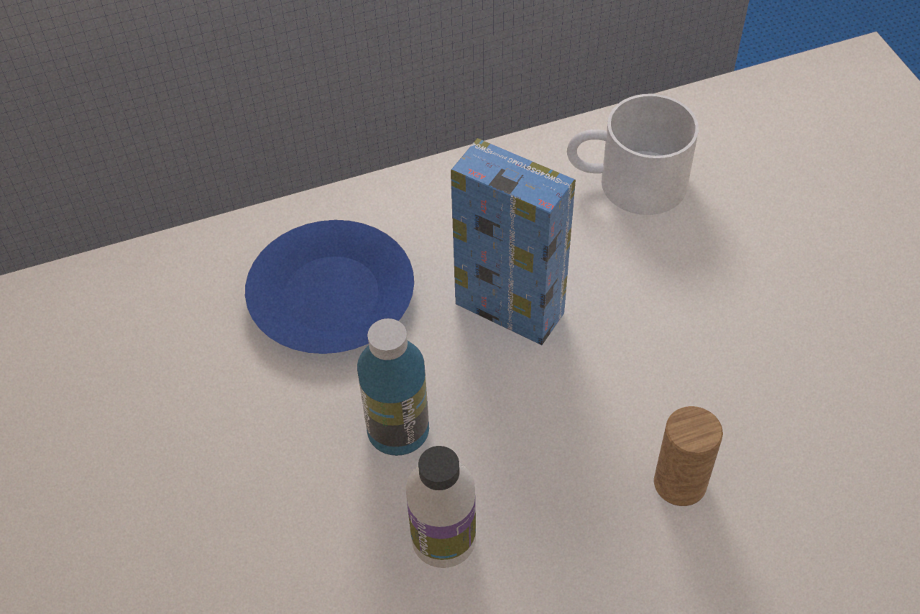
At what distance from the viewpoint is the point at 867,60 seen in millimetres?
1302

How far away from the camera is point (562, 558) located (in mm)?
960

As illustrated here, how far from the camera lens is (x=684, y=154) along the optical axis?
1.120 meters

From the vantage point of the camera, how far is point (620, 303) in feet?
3.644

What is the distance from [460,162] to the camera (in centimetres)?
97.2

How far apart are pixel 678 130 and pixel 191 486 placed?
0.572 meters

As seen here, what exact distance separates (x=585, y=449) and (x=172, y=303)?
408 millimetres

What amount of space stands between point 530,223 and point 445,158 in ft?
0.940

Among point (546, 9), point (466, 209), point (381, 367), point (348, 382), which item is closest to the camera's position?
point (381, 367)

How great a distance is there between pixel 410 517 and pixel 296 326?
0.823ft

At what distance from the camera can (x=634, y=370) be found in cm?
106.6

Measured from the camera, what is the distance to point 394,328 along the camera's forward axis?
36.46 inches

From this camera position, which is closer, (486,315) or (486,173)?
(486,173)

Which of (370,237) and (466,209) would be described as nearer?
(466,209)

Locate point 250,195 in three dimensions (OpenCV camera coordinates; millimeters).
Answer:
(-271, -144, 1552)

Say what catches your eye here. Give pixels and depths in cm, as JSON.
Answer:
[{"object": "box", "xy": [511, 239], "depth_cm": 99.2}]

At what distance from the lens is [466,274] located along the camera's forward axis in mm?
1067

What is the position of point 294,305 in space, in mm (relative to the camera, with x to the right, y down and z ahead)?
(-154, -2, 1112)
